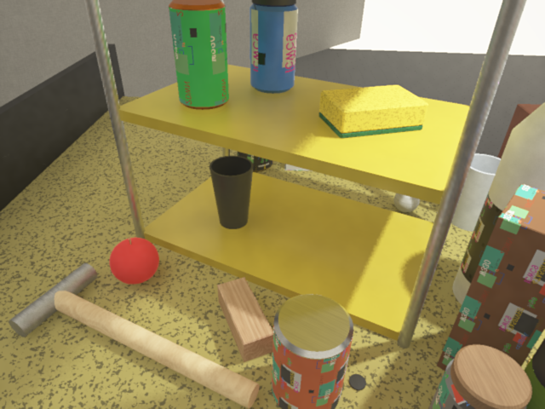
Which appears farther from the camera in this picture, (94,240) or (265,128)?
(94,240)

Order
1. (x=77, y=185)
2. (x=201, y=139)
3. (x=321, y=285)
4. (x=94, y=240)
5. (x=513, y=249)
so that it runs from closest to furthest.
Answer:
(x=513, y=249)
(x=201, y=139)
(x=321, y=285)
(x=94, y=240)
(x=77, y=185)

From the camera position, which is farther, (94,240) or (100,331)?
(94,240)

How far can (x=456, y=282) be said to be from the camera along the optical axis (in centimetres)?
54.7

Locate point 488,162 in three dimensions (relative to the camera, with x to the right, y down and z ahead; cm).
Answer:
(35.8, -7.0, 66.4)

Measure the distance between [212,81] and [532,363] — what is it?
43.8cm

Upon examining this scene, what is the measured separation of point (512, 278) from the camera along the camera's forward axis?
1.160 feet

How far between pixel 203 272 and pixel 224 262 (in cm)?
3.5

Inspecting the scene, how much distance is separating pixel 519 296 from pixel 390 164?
16.5 cm

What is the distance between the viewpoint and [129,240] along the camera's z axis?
54.0 cm

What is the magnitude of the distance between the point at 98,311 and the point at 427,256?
38.1 centimetres

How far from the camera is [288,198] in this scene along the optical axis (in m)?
0.71

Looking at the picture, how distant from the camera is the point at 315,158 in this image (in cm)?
41.3

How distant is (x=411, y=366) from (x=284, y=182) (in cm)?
40.0

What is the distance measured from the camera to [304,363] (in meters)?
0.35

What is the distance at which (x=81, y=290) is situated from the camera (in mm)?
532

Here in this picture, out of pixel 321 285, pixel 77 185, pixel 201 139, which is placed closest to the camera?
pixel 201 139

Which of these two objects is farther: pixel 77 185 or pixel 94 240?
pixel 77 185

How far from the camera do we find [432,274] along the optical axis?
409 mm

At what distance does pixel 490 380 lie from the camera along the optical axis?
316 mm

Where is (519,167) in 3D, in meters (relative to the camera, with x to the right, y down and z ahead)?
(0.257, -0.038, 0.416)

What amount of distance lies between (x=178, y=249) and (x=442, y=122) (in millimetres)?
406

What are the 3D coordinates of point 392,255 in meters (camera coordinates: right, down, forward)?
(0.178, 0.075, 0.592)
